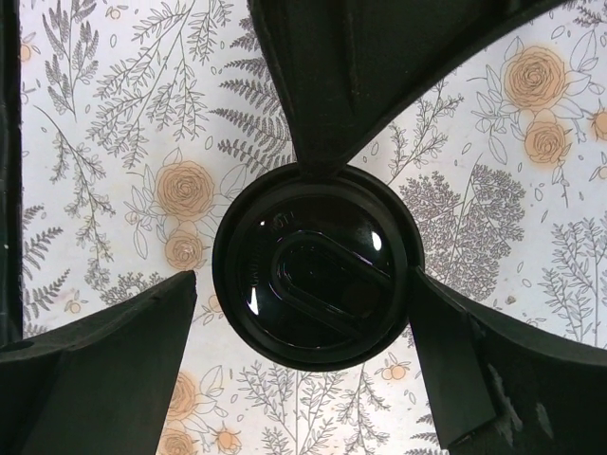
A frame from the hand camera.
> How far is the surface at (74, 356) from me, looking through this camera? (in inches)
From the viewpoint of this photo, the surface at (74, 356) is 2.8in away.
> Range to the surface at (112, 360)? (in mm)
The depth of the surface at (112, 360) is 85mm.
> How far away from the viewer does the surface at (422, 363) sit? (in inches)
Along the camera's viewing axis, the surface at (422, 363) is 5.1in out.
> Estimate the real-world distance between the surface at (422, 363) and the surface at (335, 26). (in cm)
The distance from the surface at (422, 363) to the surface at (335, 26) is 11.1cm.
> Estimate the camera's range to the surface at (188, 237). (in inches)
The distance between the lens and the surface at (188, 237) is 10.0in.
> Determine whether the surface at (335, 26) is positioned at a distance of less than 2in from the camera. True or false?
False.
